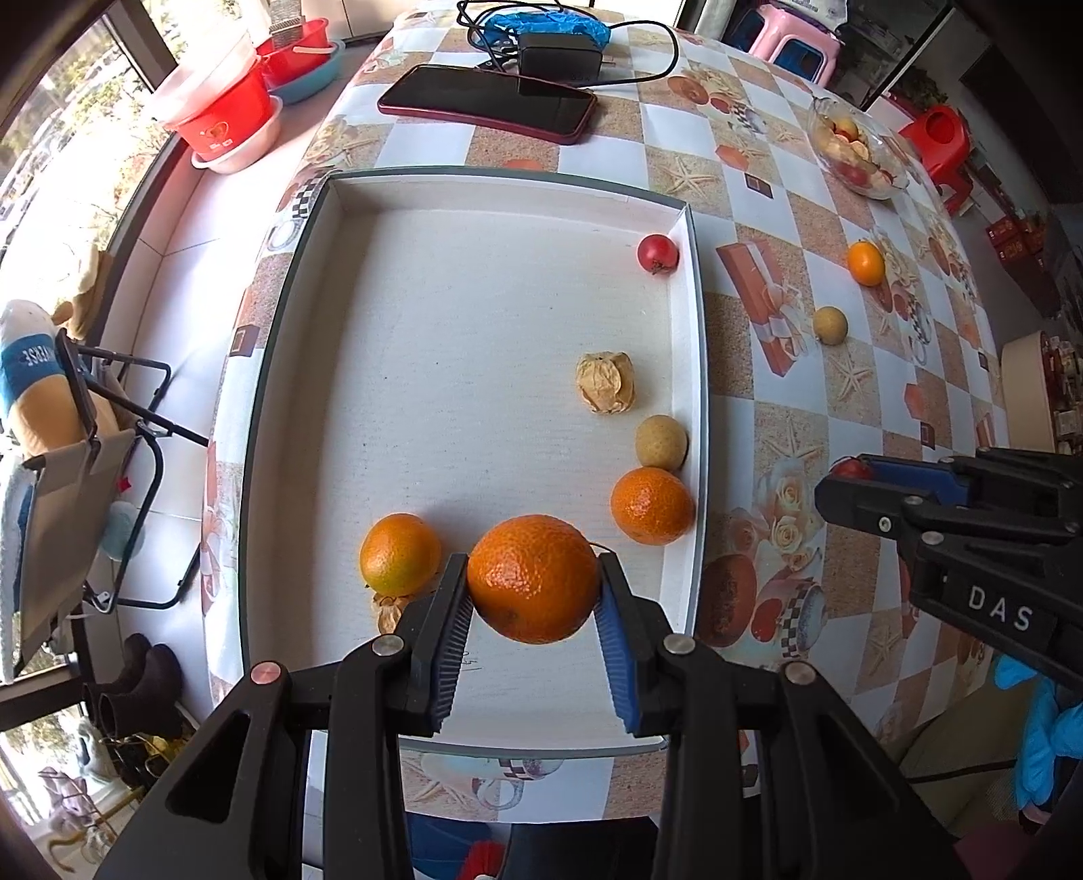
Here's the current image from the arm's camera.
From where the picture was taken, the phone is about 23 centimeters away.
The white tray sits 21 centimeters from the camera.
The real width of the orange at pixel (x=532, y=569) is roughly 3 centimeters.
